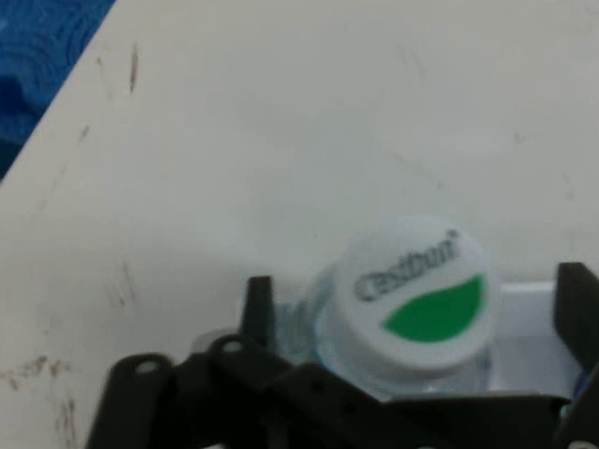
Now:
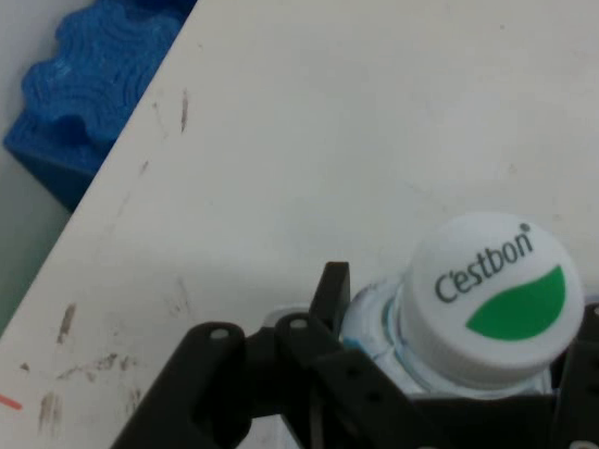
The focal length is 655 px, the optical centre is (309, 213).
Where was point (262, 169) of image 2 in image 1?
[225, 137]
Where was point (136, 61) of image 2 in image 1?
[82, 15]
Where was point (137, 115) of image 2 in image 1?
[78, 73]
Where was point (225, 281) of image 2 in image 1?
[179, 268]
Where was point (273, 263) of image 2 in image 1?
[237, 248]
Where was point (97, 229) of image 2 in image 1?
[26, 207]
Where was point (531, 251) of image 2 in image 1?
moved
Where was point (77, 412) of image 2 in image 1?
out of view
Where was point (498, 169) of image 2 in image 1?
[501, 138]
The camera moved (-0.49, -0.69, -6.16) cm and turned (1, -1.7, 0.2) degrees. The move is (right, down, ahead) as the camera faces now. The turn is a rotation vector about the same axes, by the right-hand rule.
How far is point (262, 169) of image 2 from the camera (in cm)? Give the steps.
In image 1: (225, 137)
Lens distortion: small
With the camera's turn undone = (225, 137) rotated by (-1, 1.7, -0.2) degrees = (245, 149)
Shift in y = 149 - 169 = -20 px
Pixels from centre = 149 - 213 = -64 px
Depth = (focal length * move down - pixels from centre * move ahead) / shift = (655 * (-0.69) - (-64) * (-6.16)) / (-20) = (-451.95 - 394.24) / (-20) = -846.19 / (-20) = 42.3 cm
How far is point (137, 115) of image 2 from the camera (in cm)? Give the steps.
In image 1: (78, 73)
Lens distortion: small
With the camera's turn undone = (78, 73) rotated by (-1, 1.7, -0.2) degrees = (100, 87)
Shift in x = 100 - 137 = -37 px
Pixels from centre = 100 - 309 = -209 px
Depth = (focal length * move right - pixels from centre * move ahead) / shift = (655 * (-0.49) - (-209) * (-6.16)) / (-37) = (-320.95 - 1287.44) / (-37) = -1608.39 / (-37) = 43.5 cm
